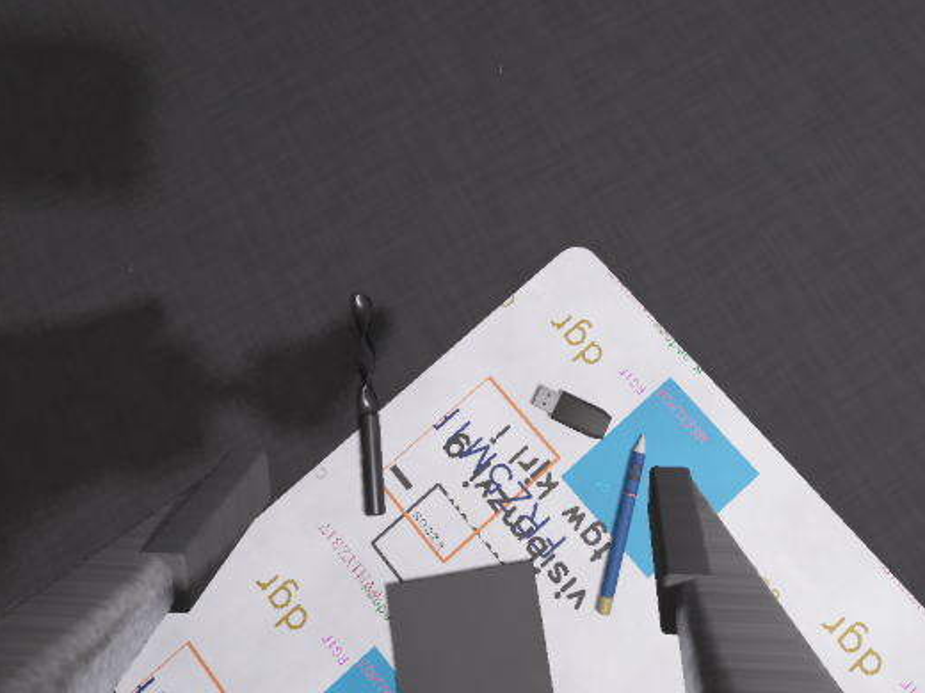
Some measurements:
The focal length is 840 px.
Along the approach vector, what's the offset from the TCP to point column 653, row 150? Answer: 0.347 m
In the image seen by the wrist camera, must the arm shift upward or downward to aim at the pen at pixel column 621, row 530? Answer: down
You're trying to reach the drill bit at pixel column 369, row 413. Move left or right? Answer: left
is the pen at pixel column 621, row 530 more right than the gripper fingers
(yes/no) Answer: yes
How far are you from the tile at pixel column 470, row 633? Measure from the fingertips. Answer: 0.304 m
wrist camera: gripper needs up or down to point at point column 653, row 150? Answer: up
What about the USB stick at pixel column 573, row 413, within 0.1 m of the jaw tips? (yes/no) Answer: no
